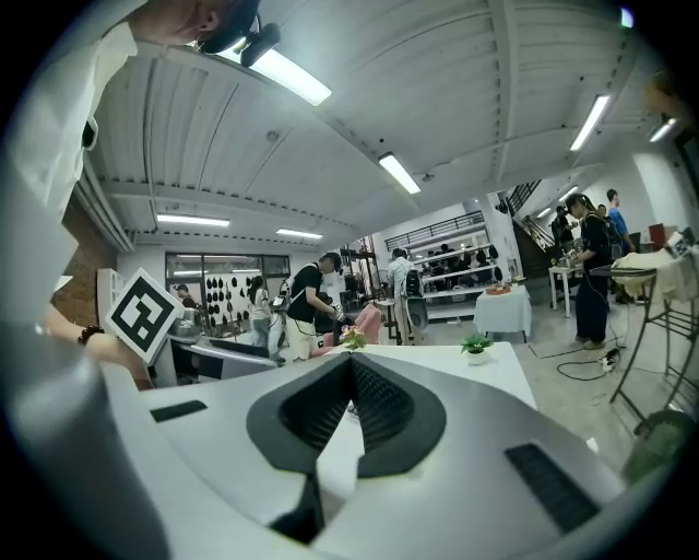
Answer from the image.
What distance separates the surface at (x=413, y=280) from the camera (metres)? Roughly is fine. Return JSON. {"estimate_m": 2.14}
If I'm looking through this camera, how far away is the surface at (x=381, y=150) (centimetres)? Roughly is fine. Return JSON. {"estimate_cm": 200}
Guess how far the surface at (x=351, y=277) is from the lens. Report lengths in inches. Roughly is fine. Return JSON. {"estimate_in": 215}
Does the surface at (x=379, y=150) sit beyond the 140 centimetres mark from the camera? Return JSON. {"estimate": true}
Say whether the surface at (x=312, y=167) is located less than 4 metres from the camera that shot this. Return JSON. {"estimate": true}
